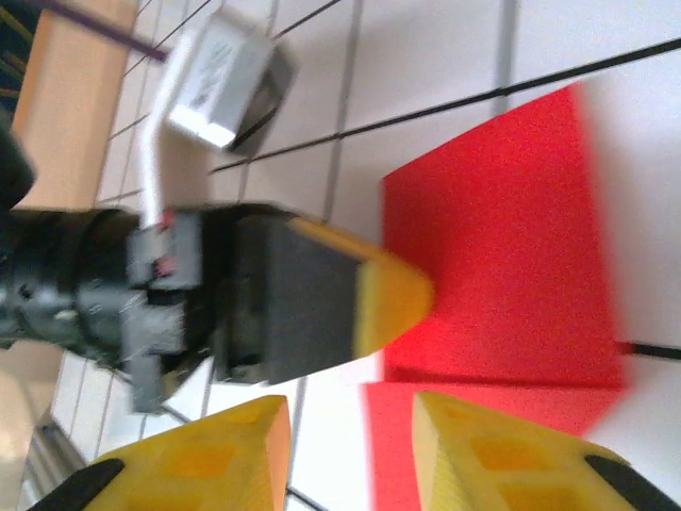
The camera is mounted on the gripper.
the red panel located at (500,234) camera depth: 15.9 centimetres
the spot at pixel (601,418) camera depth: 13.0 centimetres
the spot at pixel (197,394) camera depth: 30.9 centimetres
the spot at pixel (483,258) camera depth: 16.2 centimetres
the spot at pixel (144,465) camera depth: 6.3 centimetres
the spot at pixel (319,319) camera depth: 14.7 centimetres
